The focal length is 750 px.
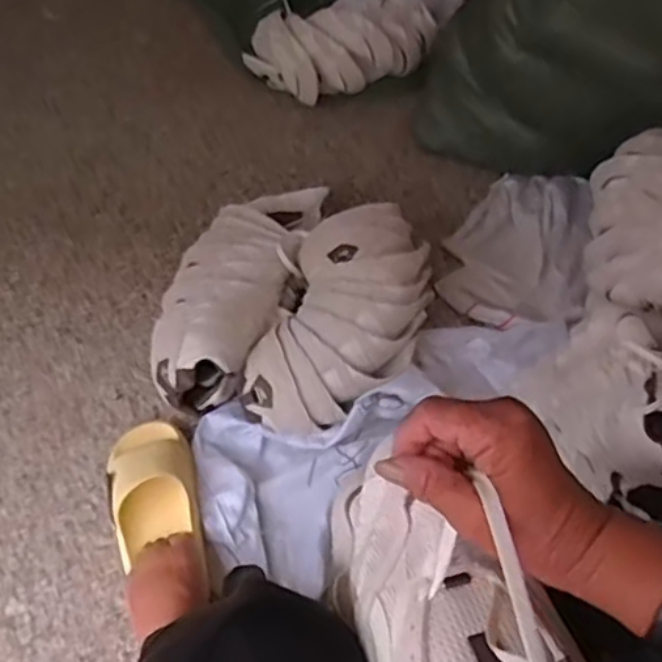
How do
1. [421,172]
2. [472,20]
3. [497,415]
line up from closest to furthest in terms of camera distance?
[497,415] < [472,20] < [421,172]

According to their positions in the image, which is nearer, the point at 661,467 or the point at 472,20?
the point at 661,467

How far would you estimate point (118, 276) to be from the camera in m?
1.161

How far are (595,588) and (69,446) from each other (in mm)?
771

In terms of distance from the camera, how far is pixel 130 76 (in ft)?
4.835

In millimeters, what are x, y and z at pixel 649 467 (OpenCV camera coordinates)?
(325, 139, 767)

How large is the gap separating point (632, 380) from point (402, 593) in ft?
1.433

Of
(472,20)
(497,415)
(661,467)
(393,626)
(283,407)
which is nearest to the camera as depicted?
(497,415)

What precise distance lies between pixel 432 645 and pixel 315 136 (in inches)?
44.19

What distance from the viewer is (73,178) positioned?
51.12 inches

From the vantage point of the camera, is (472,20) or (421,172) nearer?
(472,20)

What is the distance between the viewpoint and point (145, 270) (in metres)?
1.174

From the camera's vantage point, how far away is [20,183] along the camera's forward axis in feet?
4.186

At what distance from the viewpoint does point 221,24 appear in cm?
157.6

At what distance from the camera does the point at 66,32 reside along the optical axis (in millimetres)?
1591

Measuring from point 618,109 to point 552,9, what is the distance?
0.171 meters

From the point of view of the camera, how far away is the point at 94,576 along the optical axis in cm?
86.4

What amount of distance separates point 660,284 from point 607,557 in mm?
707

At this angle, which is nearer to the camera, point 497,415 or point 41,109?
point 497,415

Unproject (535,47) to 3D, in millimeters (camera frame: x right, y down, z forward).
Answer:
(286, -395, 1052)

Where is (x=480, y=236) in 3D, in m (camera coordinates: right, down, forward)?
(0.241, -0.152, 1.211)

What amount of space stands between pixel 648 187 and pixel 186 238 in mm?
689

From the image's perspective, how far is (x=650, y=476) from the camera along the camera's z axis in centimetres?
78.1
